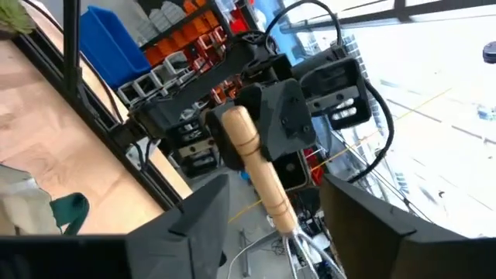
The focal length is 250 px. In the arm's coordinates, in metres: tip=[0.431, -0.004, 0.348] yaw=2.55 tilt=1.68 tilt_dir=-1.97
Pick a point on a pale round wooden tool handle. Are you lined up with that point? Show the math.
Pale round wooden tool handle: pixel (238, 124)
Where the gripper would land if lowered straight down: below the picture
Gap right in the picture: about -0.028 m
Gap up in the picture: about 0.045 m
Picture right, in the arm's axes = (cos(yaw), sin(yaw)) = (cos(2.55), sin(2.55)) = (-0.830, 0.558)
Picture up, in the arm's axes = (-sin(yaw), cos(yaw)) = (-0.558, -0.830)
Move = gap right * picture right + gap up * picture up = -0.028 * (-0.830, 0.558) + 0.045 * (-0.558, -0.830) = (-0.002, -0.053) m
New position = tip + move = (0.431, -0.004) + (-0.002, -0.053) = (0.429, -0.057) m
Length of the move = sqrt((-0.002)^2 + (-0.053)^2) = 0.053 m
Lined up (within 0.02 m)? 0.053 >= 0.02, so no
